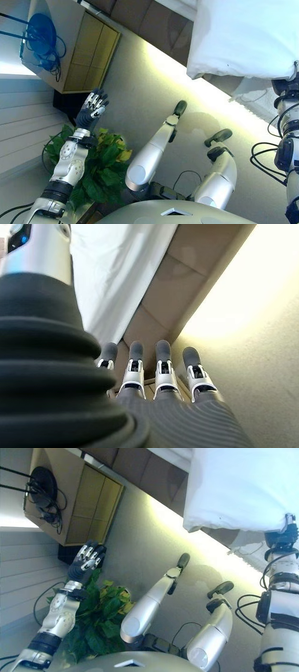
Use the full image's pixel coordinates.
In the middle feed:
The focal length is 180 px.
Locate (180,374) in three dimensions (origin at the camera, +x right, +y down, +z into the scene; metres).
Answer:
(0.131, 0.165, 0.788)

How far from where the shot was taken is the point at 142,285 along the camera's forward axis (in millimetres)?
655

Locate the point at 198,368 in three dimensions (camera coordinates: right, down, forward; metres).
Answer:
(0.041, 0.028, 0.158)

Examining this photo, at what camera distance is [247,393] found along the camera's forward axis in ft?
2.02

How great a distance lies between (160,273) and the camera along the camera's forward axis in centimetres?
62.1

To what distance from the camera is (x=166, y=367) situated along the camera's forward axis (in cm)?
17.2

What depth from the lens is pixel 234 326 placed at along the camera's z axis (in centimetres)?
64.3

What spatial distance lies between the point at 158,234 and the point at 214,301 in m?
0.31

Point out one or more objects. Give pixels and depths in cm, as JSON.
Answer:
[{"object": "white sheet", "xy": [125, 261], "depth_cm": 57.2}]

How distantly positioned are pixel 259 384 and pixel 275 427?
12.6 cm

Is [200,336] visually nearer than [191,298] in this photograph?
No

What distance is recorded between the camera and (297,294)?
0.53 meters

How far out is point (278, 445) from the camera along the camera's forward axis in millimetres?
556

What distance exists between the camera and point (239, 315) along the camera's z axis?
631mm

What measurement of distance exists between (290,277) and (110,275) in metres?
0.53

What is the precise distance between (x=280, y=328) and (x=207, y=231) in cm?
35.2

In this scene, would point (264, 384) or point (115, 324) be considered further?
point (115, 324)
